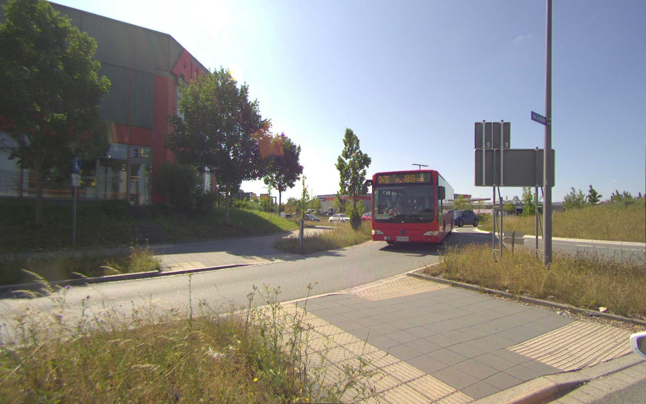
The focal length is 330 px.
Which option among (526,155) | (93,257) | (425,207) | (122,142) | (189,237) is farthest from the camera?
(122,142)

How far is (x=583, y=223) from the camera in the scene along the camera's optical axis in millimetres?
17623

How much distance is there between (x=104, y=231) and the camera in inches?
535

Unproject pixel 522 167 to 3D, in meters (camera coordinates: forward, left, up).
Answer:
(8.21, -4.88, 0.87)

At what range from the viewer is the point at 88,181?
20173 millimetres

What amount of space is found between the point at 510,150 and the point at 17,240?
1626cm

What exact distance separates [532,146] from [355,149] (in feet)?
40.1

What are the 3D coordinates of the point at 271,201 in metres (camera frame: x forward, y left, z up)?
(53.30, 8.64, 0.51)

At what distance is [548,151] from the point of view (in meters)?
8.10

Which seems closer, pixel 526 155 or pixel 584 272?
pixel 584 272

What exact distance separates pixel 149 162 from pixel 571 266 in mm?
22028

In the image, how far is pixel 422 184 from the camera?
41.0 ft

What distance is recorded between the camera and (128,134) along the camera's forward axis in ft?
67.2

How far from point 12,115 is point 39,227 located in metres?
4.06

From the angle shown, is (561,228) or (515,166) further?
(561,228)

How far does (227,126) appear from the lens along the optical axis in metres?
15.6

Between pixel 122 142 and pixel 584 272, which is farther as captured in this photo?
pixel 122 142

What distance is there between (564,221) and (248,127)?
18.4 m

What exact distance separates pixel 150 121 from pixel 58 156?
26.4 ft

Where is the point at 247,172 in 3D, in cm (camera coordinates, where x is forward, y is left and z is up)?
(1679, 393, 154)

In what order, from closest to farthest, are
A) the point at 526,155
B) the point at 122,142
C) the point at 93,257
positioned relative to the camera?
the point at 526,155, the point at 93,257, the point at 122,142

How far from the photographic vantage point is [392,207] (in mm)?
14990

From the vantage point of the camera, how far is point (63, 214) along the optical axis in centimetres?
1532
